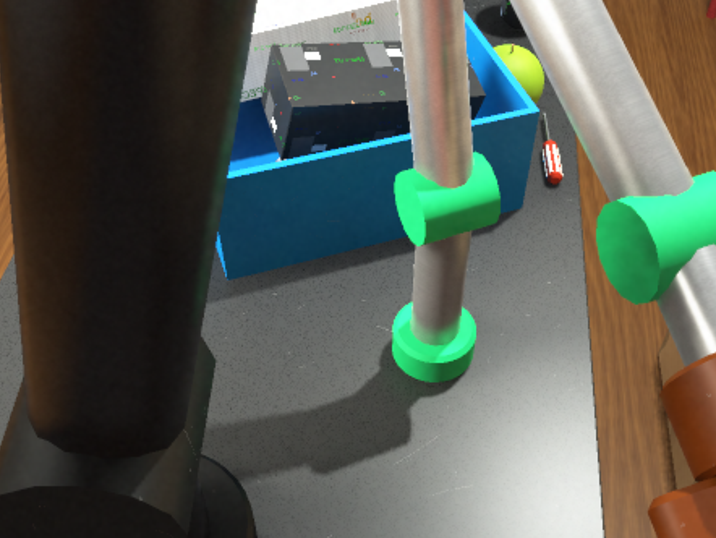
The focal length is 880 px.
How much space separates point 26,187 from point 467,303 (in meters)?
0.515

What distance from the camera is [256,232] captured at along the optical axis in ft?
2.566

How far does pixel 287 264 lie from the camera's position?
824mm

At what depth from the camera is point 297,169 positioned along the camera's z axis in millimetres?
745

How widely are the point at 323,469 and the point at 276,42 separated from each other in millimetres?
412

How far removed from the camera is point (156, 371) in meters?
0.410

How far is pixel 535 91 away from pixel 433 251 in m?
0.370

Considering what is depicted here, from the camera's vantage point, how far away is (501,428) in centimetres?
70.2

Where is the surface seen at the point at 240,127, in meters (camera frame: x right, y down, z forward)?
(-0.125, -0.152, 0.959)

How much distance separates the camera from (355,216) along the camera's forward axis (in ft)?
2.650

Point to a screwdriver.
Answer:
(551,157)

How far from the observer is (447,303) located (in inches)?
26.71

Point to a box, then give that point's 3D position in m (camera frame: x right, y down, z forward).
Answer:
(339, 96), at (-0.015, -0.145, 0.746)

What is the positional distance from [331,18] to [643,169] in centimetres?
50.2

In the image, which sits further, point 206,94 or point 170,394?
point 170,394

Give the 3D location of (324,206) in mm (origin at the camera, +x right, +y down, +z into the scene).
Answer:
(-29, -55, 786)

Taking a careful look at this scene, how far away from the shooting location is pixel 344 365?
29.42 inches
